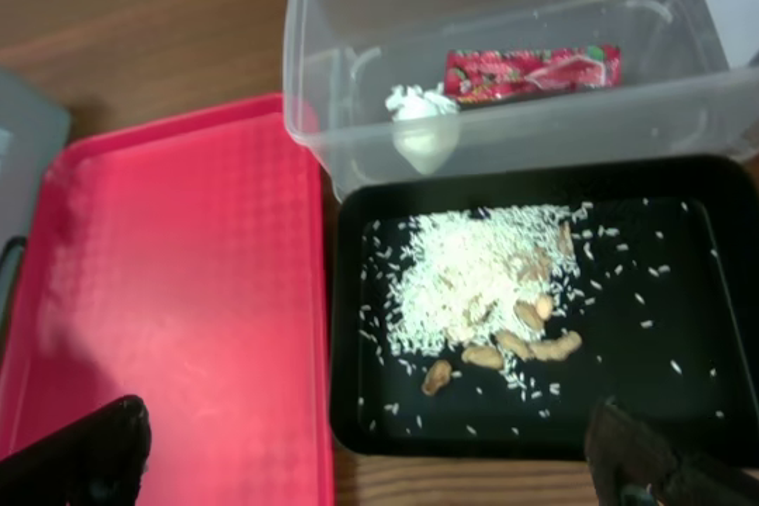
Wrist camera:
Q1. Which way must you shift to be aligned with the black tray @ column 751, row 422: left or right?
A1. right

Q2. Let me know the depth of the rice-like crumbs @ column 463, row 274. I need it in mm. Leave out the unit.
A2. 335

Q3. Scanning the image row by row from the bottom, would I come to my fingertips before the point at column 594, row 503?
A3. no

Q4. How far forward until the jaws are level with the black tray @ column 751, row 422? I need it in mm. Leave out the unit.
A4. 131

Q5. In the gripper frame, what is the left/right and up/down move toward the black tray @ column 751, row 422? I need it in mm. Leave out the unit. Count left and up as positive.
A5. [-226, -131]

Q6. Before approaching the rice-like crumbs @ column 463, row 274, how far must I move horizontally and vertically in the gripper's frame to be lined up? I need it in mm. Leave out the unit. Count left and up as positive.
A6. [-69, -83]

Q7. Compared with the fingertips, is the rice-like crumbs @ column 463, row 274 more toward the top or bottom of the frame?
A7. top

